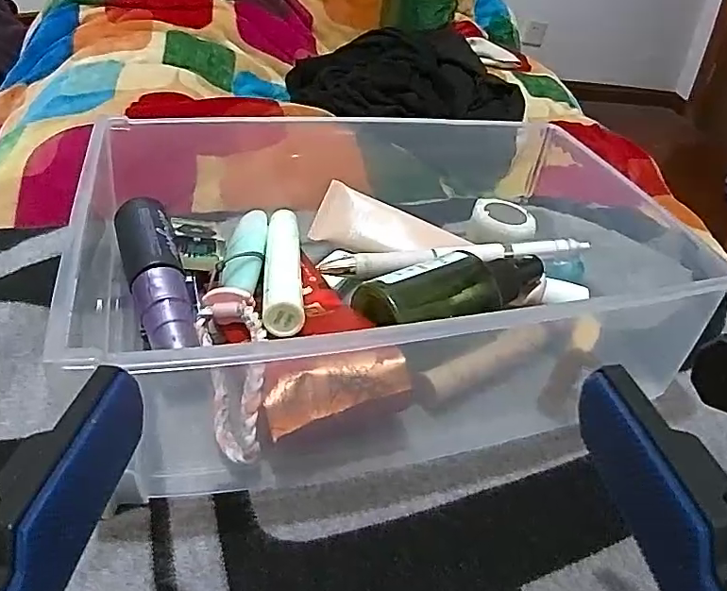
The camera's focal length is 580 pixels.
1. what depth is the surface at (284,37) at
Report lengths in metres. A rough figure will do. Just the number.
0.78
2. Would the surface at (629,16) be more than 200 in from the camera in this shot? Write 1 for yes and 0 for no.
0
